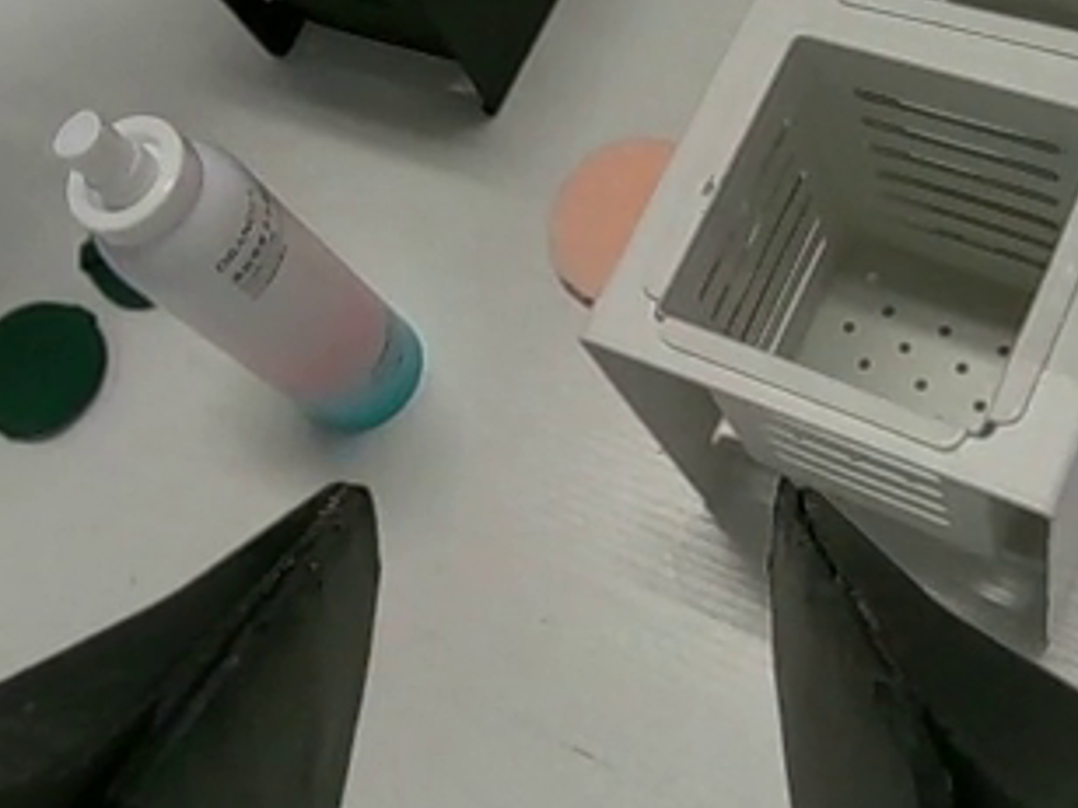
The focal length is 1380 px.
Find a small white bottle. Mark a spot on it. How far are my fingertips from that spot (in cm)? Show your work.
Where the fingertips would meet: at (572, 516), depth: about 14.9 cm
Small white bottle: at (176, 211), depth: about 34.6 cm
Forward = object depth - fingertip depth = 34.6 - 14.9 = 19.7 cm
Right of the fingertips: about -10.8 cm
Down from the fingertips: about -5.5 cm
Distance = sqrt(forward^2 + right^2 + down^2) = sqrt(19.7^2 + (-10.8)^2 + (-5.5)^2) = 23.1 cm
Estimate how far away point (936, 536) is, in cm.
36.9
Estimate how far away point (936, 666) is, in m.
0.095
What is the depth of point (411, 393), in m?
0.458
